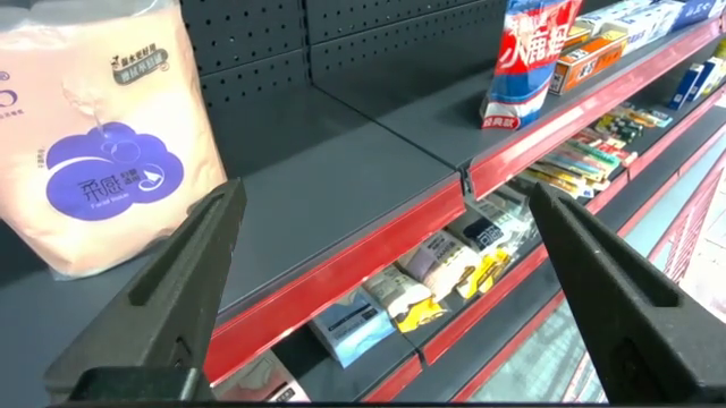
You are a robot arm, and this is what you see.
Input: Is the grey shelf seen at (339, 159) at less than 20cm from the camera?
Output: nope
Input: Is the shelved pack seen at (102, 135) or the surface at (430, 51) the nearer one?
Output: shelved pack seen at (102, 135)
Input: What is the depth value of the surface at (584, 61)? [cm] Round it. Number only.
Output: 52
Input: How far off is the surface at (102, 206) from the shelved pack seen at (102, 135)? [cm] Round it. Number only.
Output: 6
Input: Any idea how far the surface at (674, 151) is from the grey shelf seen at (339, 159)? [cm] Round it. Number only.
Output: 191
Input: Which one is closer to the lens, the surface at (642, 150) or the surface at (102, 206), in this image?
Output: surface at (102, 206)
